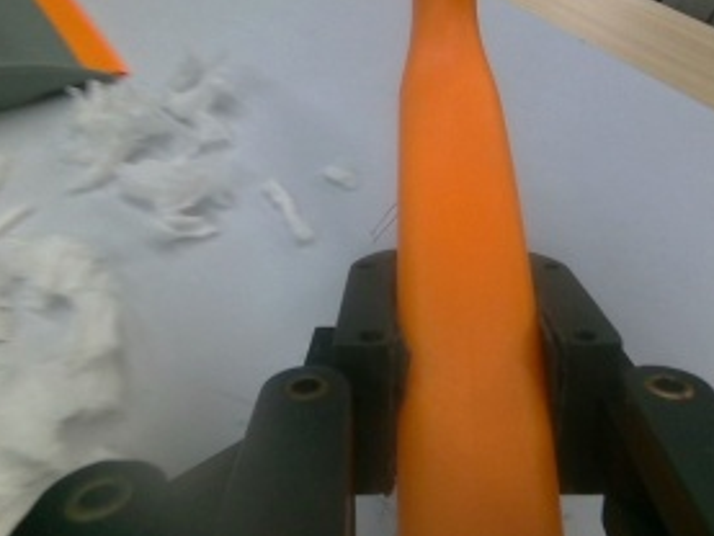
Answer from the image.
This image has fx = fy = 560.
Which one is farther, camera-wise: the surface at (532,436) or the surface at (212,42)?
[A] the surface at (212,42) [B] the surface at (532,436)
A
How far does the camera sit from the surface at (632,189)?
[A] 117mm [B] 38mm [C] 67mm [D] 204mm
D
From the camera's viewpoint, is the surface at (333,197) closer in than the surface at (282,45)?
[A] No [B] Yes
B
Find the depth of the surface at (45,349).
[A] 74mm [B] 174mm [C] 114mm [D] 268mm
B
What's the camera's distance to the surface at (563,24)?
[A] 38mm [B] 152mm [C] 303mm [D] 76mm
C
